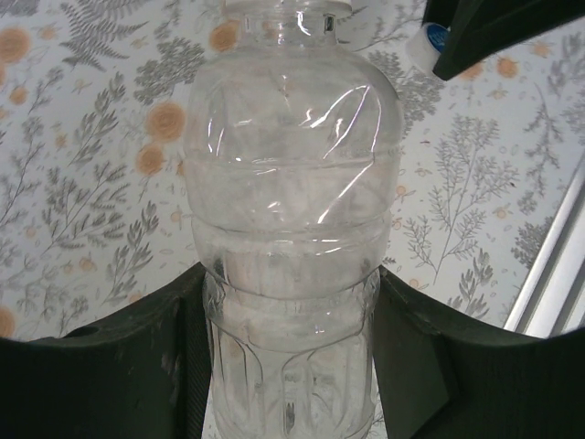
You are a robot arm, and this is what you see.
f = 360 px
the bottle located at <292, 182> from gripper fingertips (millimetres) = 61
